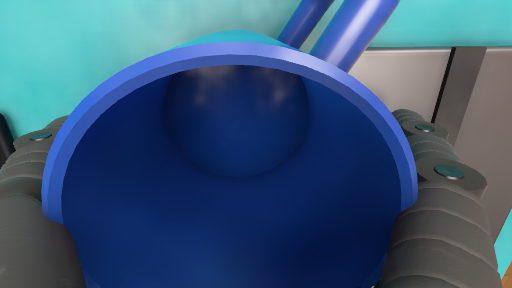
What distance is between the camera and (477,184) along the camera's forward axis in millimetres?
71

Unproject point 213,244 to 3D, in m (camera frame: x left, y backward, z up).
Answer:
(0.018, -0.116, -0.043)

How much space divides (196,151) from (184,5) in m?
0.075

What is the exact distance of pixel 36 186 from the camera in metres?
0.072

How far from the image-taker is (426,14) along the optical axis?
13.8cm

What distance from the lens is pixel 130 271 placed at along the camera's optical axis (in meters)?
0.085

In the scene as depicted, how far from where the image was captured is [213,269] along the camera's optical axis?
0.105 metres

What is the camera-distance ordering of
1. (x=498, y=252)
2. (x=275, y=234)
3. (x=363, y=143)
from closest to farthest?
(x=363, y=143) < (x=275, y=234) < (x=498, y=252)

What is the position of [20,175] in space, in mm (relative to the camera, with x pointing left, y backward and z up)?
(65, -75, -9)

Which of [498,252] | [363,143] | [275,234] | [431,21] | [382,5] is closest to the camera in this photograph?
[382,5]

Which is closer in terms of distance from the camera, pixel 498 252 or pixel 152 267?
pixel 152 267

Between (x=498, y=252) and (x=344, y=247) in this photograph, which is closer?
(x=344, y=247)

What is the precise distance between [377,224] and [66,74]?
0.157 meters

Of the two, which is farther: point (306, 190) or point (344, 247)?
point (306, 190)

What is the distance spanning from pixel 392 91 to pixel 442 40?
3.7 cm

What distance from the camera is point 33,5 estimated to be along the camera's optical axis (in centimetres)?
12.6

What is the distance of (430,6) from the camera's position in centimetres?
13.7

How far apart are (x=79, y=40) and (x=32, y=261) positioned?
12.0cm

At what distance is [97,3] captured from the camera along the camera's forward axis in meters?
0.128

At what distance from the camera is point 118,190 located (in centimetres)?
9.2

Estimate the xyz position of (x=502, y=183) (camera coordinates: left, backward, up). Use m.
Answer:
(-0.160, -0.177, -0.026)

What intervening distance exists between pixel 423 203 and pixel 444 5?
0.123 metres

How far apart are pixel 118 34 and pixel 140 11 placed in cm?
1.6
